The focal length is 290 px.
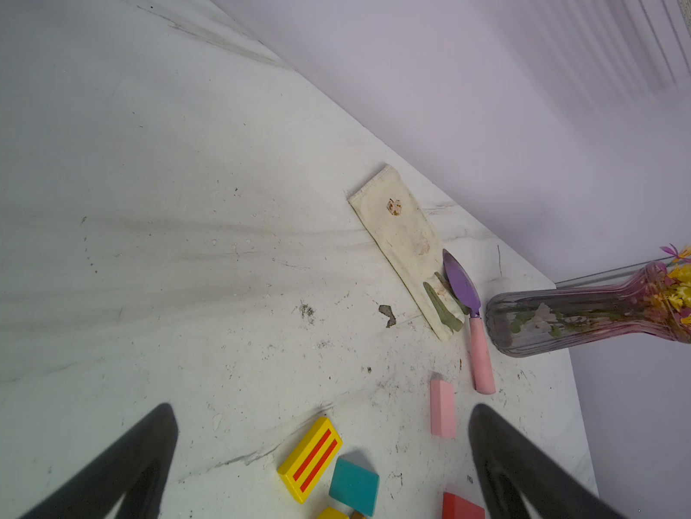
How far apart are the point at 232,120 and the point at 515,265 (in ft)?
2.098

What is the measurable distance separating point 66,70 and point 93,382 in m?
0.242

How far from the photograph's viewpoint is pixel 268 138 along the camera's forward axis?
0.345 metres

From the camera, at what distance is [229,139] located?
31.1 cm

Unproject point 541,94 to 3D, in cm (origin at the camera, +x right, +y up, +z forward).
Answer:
(27.9, 22.0, 43.5)

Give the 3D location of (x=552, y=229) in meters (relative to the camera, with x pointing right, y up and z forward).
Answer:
(0.438, 0.061, 0.653)

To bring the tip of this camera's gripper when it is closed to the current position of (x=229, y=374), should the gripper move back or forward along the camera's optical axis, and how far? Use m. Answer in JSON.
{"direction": "forward", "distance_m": 0.151}

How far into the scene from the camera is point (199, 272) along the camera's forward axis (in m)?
0.253

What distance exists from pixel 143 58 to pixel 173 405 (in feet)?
1.002

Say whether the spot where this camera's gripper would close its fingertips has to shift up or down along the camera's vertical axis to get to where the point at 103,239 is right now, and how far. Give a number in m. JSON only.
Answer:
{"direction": "up", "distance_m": 0.064}

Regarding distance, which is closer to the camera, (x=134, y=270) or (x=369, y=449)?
(x=134, y=270)

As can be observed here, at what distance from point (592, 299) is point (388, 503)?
1.231ft

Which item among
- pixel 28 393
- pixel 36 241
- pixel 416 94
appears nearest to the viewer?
pixel 28 393

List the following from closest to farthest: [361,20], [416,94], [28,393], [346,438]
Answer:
1. [28,393]
2. [346,438]
3. [361,20]
4. [416,94]

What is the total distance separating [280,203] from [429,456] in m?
0.330

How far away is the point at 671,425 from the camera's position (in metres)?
0.624

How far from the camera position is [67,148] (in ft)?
0.709

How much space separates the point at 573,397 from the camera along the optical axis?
0.665m

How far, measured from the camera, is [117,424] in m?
0.191

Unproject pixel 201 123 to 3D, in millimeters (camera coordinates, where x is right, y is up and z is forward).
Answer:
(-152, 133, 295)

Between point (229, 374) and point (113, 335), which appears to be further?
point (229, 374)

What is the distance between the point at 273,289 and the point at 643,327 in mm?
465

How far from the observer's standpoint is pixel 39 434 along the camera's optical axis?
16.8cm

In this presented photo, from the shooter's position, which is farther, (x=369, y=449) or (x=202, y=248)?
(x=369, y=449)

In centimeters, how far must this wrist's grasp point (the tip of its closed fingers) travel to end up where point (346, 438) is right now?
23.5

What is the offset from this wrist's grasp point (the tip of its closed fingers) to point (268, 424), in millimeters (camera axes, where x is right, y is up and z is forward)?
(-61, -85, 159)

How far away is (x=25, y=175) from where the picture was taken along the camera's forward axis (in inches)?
7.71
